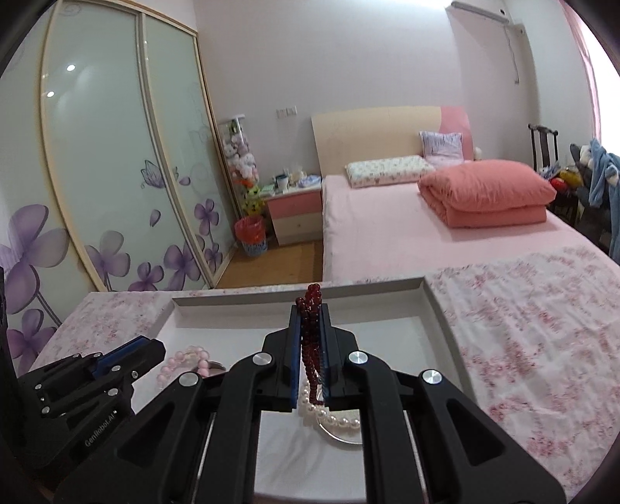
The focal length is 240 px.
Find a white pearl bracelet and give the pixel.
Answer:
[333, 417]

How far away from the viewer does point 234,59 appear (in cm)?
159.5

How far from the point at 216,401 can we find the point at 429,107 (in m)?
2.37

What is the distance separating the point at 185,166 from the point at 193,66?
41.46 inches

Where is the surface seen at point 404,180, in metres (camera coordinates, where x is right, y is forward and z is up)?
(0.682, 1.578, 0.515)

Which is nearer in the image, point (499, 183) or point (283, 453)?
point (283, 453)

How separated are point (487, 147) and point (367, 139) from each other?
134.3 cm

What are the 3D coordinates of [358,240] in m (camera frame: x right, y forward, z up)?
(0.214, 1.042, 0.047)

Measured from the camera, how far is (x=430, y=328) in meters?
0.21

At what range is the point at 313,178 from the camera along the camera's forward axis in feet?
6.51

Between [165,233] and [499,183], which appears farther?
[165,233]

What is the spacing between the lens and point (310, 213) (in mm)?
1938

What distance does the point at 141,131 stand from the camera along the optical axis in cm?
103.8

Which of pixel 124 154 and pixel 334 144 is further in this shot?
pixel 334 144

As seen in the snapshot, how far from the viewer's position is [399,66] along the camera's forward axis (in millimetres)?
1550

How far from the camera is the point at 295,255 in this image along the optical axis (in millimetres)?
1914

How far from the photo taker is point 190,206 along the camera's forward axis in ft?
5.06

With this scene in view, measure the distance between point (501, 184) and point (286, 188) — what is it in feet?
5.18

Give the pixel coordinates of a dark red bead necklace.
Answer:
(310, 341)
